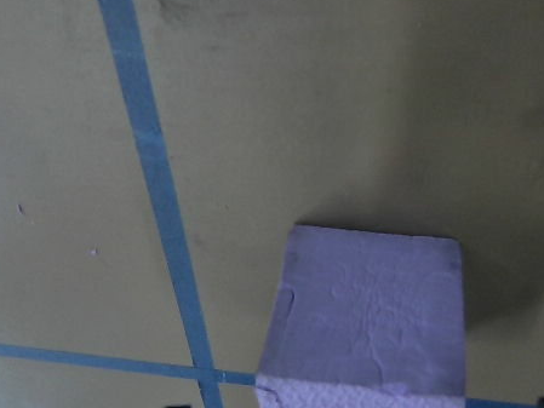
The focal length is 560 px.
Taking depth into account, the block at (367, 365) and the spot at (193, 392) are 6.2 inches apart.
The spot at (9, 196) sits 8.6 inches from the camera.
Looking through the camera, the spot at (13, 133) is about 7.7 inches away.
